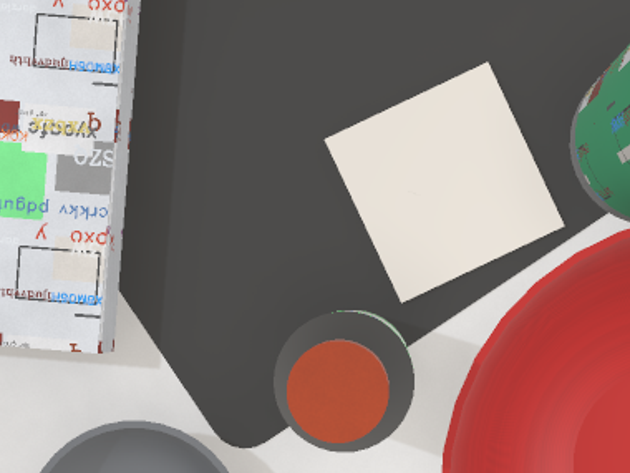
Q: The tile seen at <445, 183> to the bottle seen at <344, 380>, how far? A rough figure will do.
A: 16 cm
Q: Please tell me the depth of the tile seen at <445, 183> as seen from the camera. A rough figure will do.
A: 48 cm
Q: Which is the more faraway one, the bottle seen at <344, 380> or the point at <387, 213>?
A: The point at <387, 213>
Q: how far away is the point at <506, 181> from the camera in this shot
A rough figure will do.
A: 48 cm
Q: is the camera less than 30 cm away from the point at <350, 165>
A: No
